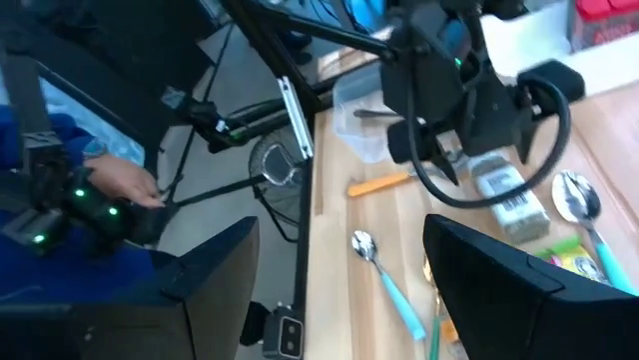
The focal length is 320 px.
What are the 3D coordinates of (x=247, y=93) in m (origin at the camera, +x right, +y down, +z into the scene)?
(-0.564, -0.672, 2.609)

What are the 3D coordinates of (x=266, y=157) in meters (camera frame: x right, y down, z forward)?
(-0.199, -0.077, 1.267)

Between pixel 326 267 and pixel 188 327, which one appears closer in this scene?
pixel 188 327

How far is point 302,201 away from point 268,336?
22.6 centimetres

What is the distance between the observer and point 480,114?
27.6 cm

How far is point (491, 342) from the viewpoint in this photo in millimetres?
73

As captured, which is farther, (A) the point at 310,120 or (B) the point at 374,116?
(A) the point at 310,120

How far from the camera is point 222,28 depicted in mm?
3621

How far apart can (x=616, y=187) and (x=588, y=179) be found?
0.024 meters

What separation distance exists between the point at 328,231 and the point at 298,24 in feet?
1.071

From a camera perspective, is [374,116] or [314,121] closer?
[374,116]

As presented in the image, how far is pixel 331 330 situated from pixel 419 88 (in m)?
0.308

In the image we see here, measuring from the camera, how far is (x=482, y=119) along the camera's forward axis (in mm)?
274

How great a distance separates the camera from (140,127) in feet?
8.677

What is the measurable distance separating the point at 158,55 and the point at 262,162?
224.9cm

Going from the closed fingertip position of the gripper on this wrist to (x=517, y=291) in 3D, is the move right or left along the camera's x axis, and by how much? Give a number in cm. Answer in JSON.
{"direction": "right", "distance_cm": 3.0}

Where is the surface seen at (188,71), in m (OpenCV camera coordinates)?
(-1.250, -1.023, 3.134)

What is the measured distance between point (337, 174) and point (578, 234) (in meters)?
0.324

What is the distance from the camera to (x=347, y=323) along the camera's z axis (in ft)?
1.314

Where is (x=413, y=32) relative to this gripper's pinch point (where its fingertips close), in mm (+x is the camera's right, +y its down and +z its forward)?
(57, -120, 118)

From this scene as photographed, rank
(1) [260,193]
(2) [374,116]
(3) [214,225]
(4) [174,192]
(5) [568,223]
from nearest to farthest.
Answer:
(5) [568,223] → (2) [374,116] → (1) [260,193] → (3) [214,225] → (4) [174,192]

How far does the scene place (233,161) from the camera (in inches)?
87.54

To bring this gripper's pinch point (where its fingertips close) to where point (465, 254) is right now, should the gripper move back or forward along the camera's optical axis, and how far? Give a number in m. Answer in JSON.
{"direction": "back", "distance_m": 0.027}

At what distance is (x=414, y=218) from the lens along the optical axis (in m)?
0.433

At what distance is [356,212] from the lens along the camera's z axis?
0.483 m

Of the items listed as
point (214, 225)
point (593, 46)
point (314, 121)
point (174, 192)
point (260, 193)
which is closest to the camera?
point (593, 46)

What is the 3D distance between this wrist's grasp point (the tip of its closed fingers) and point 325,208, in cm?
40.9
